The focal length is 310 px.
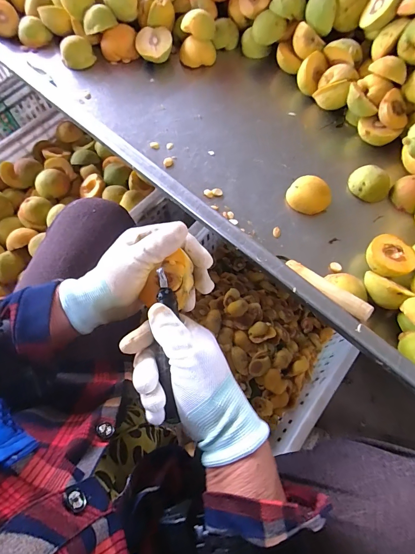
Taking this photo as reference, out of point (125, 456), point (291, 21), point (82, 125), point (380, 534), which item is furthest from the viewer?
point (291, 21)

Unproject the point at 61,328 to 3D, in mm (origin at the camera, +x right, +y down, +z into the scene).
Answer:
(-140, 49, 292)

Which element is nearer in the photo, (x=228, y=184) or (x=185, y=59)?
(x=228, y=184)

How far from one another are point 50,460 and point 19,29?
74.8cm

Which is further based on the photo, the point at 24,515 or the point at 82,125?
the point at 82,125

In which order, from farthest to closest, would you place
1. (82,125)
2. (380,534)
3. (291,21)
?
(291,21)
(82,125)
(380,534)

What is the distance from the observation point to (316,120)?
1.733 ft

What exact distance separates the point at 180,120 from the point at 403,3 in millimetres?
348

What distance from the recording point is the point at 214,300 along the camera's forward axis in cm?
57.5

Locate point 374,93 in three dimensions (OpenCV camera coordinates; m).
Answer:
(0.251, -0.276, 0.461)

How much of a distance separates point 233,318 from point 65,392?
323 mm

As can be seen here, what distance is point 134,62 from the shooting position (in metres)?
0.57

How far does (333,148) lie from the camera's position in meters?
0.51

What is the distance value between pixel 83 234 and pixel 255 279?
1.312 ft

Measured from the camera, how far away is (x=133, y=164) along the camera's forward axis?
0.43 metres

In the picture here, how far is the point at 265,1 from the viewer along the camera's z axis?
534 mm

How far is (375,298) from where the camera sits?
371mm

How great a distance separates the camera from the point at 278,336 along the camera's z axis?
1.858 feet

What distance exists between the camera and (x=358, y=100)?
461 millimetres

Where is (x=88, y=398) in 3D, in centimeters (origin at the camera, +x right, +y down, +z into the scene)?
(-12.7, 12.9, 32.7)

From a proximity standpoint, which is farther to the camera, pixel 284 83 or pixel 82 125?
pixel 284 83

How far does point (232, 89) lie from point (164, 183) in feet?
0.94

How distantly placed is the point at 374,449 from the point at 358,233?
275mm
